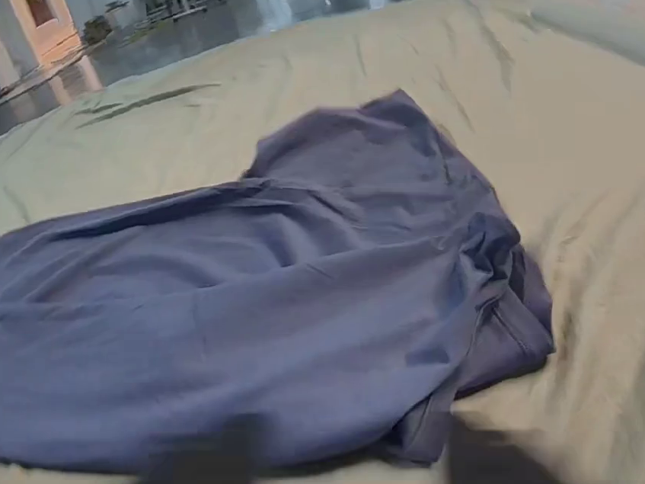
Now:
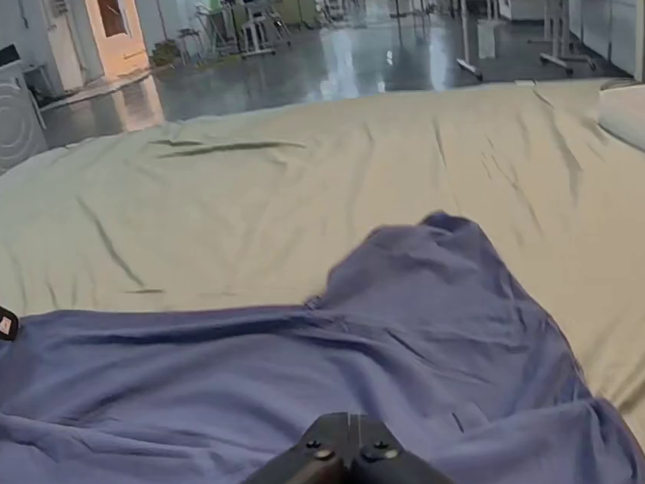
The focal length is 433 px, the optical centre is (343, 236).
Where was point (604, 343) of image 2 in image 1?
[555, 223]
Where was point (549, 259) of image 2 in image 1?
[482, 151]
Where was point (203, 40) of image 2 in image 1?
[133, 10]
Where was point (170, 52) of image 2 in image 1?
[101, 28]
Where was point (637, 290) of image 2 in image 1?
[587, 173]
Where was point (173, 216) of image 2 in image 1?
[89, 179]
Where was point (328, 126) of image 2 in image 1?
[246, 62]
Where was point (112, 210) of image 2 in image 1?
[34, 187]
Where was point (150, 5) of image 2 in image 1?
out of view
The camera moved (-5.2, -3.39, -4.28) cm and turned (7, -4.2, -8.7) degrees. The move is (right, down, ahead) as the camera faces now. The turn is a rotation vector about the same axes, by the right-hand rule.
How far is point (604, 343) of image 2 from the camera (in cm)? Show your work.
In image 1: (555, 223)
Lens distortion: too large to triangulate
Depth ≈ 32.4 cm
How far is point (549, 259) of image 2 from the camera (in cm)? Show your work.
In image 1: (482, 151)
Lens distortion: too large to triangulate
Depth ≈ 43.0 cm
